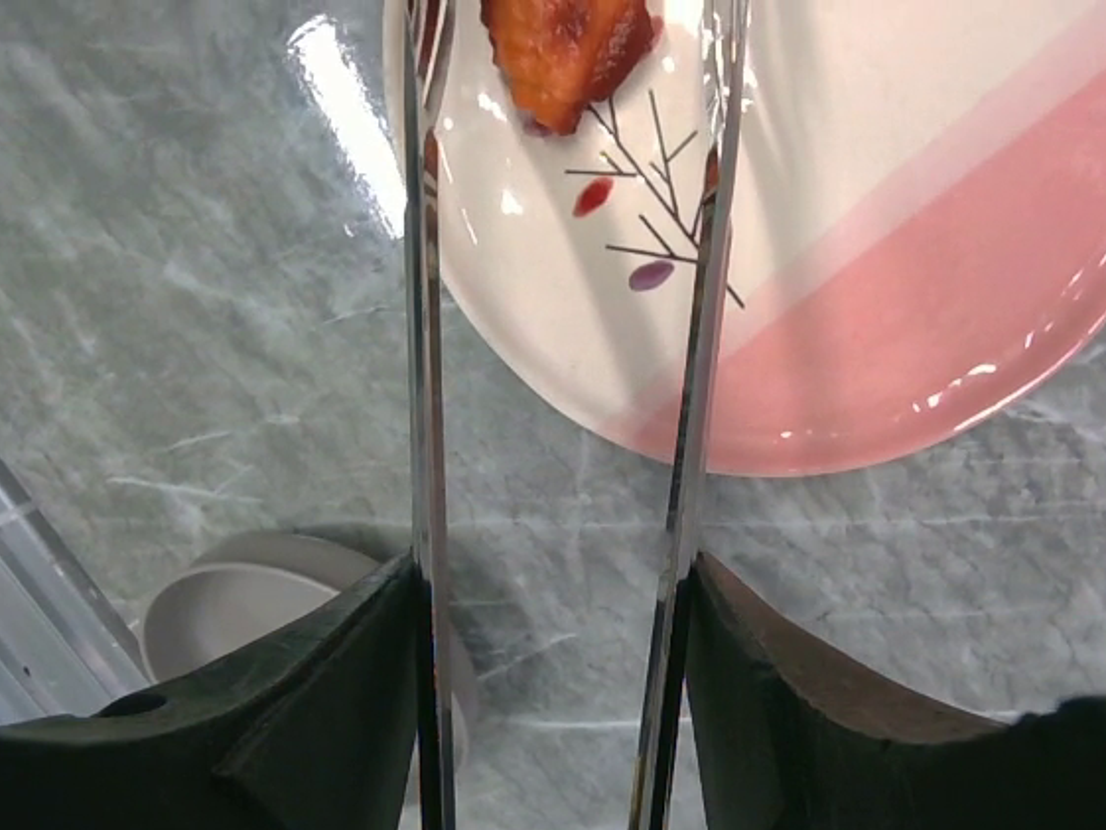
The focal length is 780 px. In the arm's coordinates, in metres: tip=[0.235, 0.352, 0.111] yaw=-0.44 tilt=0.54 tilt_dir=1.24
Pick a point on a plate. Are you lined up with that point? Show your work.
Plate: pixel (968, 172)
Going straight down, the gripper lands at: (587, 438)
Error right in the image ~ 0.101 m
Error up in the image ~ 0.073 m
Image right, in the arm's axes = (cos(yaw), sin(yaw)) = (cos(-0.44), sin(-0.44)) = (0.905, -0.426)
Image up, in the arm's axes = (-sin(yaw), cos(yaw)) = (0.426, 0.905)
Move = error right * image right + error up * image up = 0.101 * (0.905, -0.426) + 0.073 * (0.426, 0.905) = (0.123, 0.023) m
Target = tip + move = (0.235, 0.352) + (0.123, 0.023) = (0.358, 0.375) m
Length of the move = sqrt(0.123**2 + 0.023**2) = 0.125 m
Lined up (within 0.02 m)? 0.125 >= 0.02, so no
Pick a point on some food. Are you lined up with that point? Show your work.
Food: pixel (564, 54)
Going straight down, the gripper lands at: (587, 438)
Error right in the image ~ -0.003 m
Error up in the image ~ 0.099 m
Image right, in the arm's axes = (cos(yaw), sin(yaw)) = (cos(-0.44), sin(-0.44)) = (0.905, -0.426)
Image up, in the arm's axes = (-sin(yaw), cos(yaw)) = (0.426, 0.905)
Move = error right * image right + error up * image up = -0.003 * (0.905, -0.426) + 0.099 * (0.426, 0.905) = (0.039, 0.091) m
Target = tip + move = (0.235, 0.352) + (0.039, 0.091) = (0.274, 0.443) m
Length of the move = sqrt(0.039**2 + 0.091**2) = 0.099 m
Lined up (within 0.02 m)? 0.099 >= 0.02, so no
